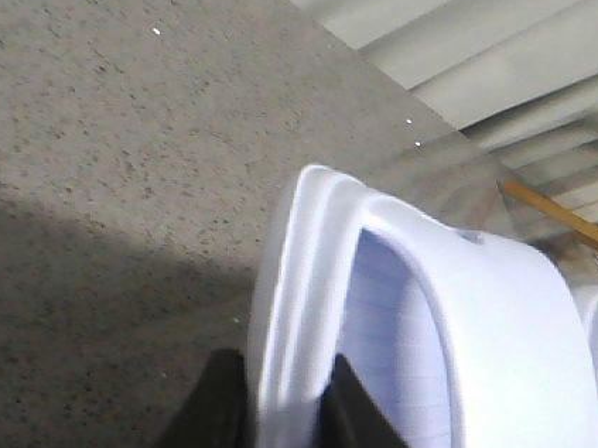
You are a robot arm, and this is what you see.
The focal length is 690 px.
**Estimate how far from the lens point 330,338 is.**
4.0 in

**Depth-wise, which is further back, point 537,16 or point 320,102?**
point 537,16

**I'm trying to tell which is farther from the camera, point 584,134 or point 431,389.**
point 584,134

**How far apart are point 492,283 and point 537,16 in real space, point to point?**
24.2 in

